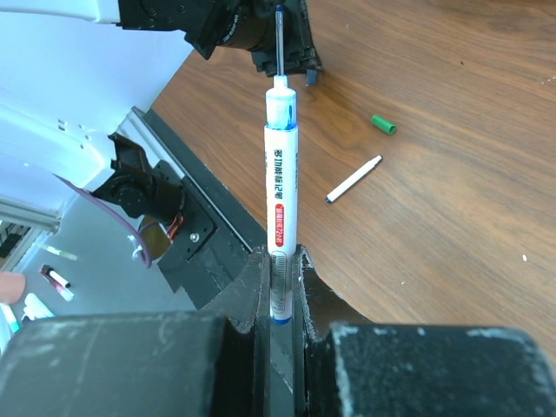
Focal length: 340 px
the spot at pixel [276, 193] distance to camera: 12 centimeters
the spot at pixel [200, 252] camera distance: 50 centimeters
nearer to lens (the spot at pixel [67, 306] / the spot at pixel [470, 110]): the spot at pixel [470, 110]
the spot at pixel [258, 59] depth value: 43 centimeters
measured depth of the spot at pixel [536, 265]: 30 centimeters
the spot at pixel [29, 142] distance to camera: 35 centimeters
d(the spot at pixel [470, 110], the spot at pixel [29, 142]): 47 centimeters
